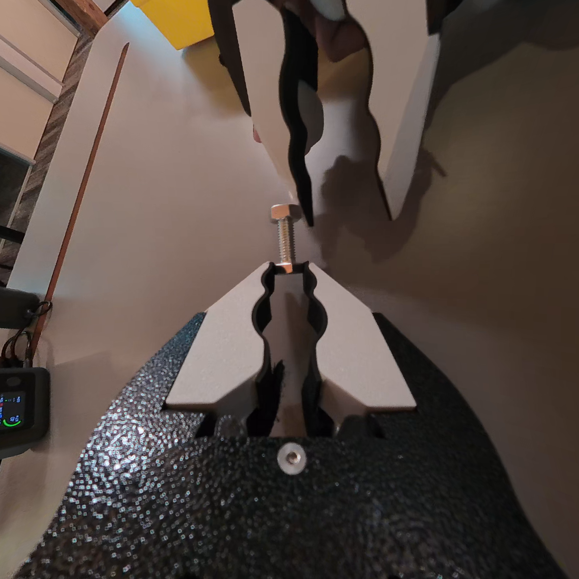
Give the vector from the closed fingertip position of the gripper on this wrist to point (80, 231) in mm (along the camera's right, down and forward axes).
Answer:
(-278, -62, 170)

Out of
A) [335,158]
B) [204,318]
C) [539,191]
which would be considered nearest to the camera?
[204,318]

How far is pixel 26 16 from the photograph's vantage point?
115.96 inches

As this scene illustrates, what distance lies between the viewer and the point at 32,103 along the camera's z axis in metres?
2.959

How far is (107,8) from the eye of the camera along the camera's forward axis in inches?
118.28

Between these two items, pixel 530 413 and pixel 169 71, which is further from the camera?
pixel 169 71

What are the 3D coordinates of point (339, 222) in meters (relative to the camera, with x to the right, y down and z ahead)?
(0.032, -0.043, 0.155)

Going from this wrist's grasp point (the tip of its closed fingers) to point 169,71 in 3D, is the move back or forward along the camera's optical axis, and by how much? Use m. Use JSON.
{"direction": "forward", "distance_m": 0.172}

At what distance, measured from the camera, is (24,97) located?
2.896 metres

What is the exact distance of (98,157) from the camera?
1.181 ft

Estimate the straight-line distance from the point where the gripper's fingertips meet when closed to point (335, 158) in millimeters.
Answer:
84

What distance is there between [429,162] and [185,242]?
194 mm

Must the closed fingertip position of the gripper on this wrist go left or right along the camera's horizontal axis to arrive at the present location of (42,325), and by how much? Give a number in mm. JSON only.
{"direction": "left", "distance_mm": 311}

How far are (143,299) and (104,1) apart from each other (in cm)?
489.9

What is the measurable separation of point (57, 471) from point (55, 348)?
0.127m

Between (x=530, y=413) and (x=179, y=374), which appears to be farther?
(x=530, y=413)

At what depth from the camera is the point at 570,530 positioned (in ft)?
0.276

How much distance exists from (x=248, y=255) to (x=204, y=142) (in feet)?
0.492

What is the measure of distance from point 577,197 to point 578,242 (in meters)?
0.021

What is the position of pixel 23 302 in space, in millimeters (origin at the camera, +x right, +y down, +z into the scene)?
(-340, 16, 311)

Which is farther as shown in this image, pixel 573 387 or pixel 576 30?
pixel 576 30

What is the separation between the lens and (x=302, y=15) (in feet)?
0.407

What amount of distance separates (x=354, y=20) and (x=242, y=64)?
5.4 cm

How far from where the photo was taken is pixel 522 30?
13.3cm

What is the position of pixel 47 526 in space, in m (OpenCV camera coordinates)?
(-0.205, 0.201, 0.206)

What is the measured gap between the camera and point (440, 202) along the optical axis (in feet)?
0.429

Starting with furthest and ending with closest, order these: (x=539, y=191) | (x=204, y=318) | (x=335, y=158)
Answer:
(x=335, y=158)
(x=539, y=191)
(x=204, y=318)
